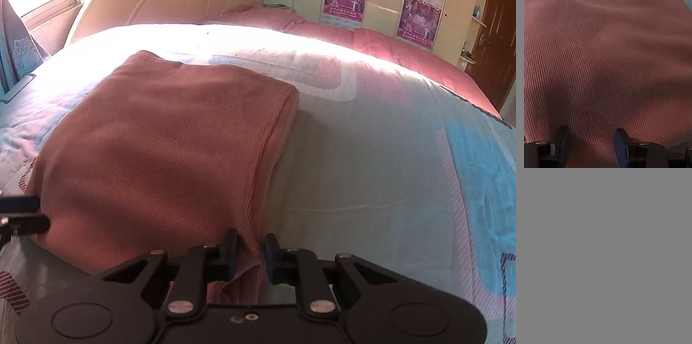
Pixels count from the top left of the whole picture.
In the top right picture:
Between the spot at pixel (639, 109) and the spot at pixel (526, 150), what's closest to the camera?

the spot at pixel (526, 150)

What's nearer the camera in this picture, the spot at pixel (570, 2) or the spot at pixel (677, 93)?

the spot at pixel (677, 93)

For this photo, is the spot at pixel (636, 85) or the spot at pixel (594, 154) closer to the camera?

the spot at pixel (594, 154)

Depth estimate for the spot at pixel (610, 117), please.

approximately 15.0 cm

